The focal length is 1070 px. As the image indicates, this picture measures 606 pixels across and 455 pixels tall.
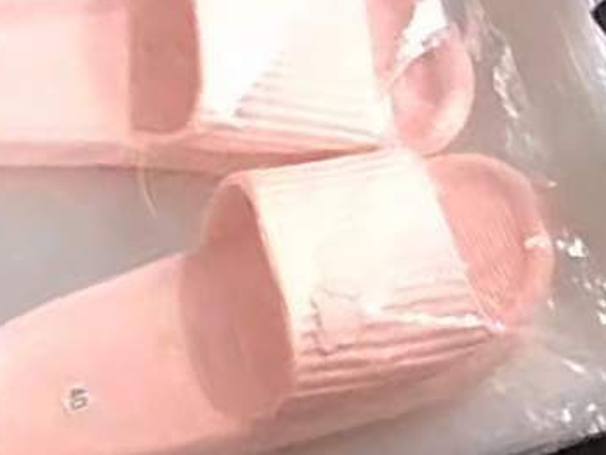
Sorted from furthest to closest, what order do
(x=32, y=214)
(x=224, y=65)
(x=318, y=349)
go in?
(x=32, y=214) > (x=224, y=65) > (x=318, y=349)

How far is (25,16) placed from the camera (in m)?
0.507

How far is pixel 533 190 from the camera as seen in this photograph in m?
0.461

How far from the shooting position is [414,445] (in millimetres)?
445

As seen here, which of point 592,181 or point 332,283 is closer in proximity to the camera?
point 332,283

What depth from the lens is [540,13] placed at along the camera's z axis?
1.660 ft

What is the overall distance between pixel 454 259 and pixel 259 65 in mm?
118

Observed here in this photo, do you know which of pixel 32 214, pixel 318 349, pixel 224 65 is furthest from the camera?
pixel 32 214

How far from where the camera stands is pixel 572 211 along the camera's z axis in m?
0.463

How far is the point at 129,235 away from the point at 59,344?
0.060 meters

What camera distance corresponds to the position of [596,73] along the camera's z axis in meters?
0.503

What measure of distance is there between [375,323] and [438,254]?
0.138 feet

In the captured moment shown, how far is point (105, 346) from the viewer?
456mm

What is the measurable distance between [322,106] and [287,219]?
0.067 metres

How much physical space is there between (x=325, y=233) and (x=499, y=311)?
76 millimetres

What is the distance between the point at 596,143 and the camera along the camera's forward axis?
483 mm

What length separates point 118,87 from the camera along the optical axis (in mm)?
503

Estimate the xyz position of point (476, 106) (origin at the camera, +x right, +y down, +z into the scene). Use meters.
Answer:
(0.080, -0.055, 0.485)

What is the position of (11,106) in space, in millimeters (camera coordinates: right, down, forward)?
(-135, -56, 501)

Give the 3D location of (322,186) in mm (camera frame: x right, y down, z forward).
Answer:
(8, -16, 430)

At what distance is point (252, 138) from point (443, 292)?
0.102 metres

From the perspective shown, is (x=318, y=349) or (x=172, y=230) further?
(x=172, y=230)

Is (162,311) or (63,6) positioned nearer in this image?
(162,311)
